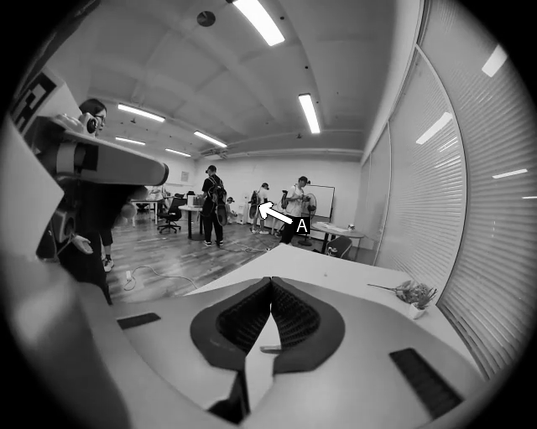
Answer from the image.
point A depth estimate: 3.92 m
